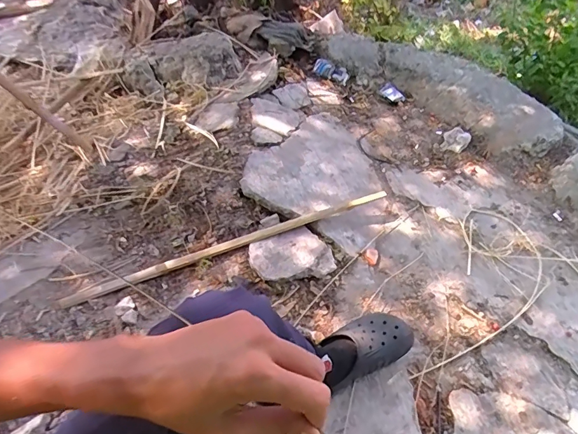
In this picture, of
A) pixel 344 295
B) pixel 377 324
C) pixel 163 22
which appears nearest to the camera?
pixel 377 324

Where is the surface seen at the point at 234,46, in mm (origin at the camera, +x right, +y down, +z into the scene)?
(-216, -691, 1740)

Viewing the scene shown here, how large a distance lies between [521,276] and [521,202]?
336mm

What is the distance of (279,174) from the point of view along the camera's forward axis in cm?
134.5

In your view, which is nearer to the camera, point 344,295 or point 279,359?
point 279,359

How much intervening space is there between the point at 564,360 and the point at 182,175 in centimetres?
119.0

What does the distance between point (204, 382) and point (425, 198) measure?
1.204 m

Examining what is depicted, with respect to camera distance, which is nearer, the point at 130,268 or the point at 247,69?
the point at 130,268

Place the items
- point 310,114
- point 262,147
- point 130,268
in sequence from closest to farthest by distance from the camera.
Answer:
point 130,268 → point 262,147 → point 310,114

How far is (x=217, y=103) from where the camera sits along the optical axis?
1.658 m

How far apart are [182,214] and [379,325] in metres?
0.681

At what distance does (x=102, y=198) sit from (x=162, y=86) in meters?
0.580

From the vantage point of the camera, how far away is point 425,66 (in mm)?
1804

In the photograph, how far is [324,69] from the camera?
1.824 metres

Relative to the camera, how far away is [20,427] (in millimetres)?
917

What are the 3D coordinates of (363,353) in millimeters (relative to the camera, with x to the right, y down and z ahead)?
(151, 275, 840)

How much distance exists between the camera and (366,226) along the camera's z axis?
1.261 meters

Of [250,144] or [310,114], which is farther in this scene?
[310,114]

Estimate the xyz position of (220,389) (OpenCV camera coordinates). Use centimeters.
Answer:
(-4.2, 10.9, 27.2)

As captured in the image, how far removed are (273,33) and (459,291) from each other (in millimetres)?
1279

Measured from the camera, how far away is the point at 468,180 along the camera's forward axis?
1422 mm

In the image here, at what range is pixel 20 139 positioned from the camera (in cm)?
170.4

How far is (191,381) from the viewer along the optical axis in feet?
0.901
